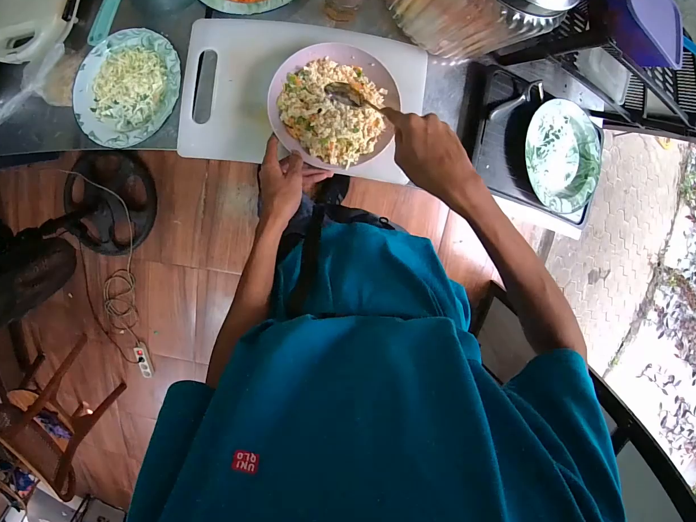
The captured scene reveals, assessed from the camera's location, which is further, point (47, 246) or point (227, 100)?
point (47, 246)

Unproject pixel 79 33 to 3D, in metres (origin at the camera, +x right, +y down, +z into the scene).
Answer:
(-0.497, -0.470, 0.414)

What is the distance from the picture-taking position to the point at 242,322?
1.331ft

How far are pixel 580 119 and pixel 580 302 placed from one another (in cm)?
170.1

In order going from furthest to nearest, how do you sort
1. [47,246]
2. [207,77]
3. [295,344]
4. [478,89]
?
[47,246], [478,89], [207,77], [295,344]

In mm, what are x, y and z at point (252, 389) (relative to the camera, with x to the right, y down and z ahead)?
(-85, 118, 292)

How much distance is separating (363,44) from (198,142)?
1.057 feet

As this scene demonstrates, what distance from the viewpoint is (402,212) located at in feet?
4.610

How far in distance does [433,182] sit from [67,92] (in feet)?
2.016

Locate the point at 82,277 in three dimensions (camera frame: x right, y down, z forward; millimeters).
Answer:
(-1262, 72, 1308)

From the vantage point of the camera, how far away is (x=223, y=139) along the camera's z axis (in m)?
0.518

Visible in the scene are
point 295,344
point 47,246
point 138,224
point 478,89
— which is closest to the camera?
point 295,344

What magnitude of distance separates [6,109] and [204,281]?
3.729ft

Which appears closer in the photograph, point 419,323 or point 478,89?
point 419,323

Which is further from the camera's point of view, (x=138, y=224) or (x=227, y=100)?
(x=138, y=224)

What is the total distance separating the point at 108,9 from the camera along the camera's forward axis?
0.332 meters

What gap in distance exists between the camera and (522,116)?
523 mm

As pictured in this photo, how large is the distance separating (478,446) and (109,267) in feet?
5.335

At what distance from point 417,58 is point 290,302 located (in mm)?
454

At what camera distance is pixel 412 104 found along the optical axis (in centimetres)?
53.2

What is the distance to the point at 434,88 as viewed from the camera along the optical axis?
21.40 inches

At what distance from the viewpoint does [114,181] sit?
1173mm

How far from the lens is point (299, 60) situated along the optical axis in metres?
0.464
